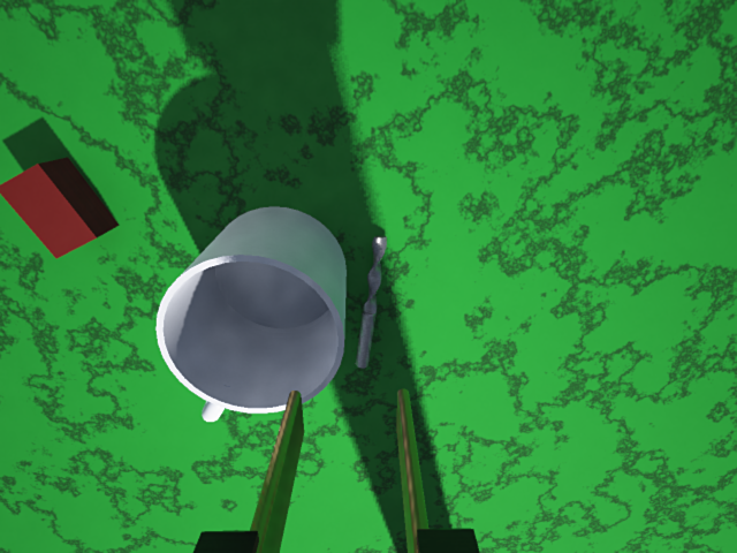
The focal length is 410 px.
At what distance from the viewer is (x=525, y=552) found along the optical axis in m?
0.391

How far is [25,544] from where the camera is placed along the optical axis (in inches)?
14.17

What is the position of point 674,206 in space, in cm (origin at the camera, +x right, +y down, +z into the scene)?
(19.2, -4.4, 25.7)

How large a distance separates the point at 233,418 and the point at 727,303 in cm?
36.6

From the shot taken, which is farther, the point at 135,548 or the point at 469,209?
the point at 135,548

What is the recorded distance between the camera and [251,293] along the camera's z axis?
0.872 ft

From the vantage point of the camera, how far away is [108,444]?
317mm

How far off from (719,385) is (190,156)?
411 millimetres

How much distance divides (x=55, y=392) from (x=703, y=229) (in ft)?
1.497

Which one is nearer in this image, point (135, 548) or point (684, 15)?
point (684, 15)

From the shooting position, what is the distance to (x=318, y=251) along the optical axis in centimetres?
21.1

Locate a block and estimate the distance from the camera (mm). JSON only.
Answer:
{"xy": [58, 205], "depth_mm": 218}

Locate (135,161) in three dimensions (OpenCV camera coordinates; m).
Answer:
(-0.133, -0.065, 0.234)

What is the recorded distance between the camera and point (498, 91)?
226 millimetres

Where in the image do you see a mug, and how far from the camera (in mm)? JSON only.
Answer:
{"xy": [258, 313], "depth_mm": 272}

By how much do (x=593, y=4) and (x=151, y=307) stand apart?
0.311 m

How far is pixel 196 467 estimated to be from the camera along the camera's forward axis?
0.331m

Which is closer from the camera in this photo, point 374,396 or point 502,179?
point 502,179

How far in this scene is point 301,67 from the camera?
0.218 metres
